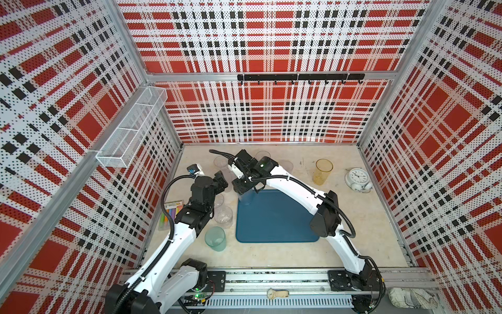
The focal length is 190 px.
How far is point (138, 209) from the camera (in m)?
0.875
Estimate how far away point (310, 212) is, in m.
0.574
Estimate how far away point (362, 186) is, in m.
0.986
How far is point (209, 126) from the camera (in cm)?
118.5
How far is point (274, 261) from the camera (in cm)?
80.4
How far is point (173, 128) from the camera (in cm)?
115.7
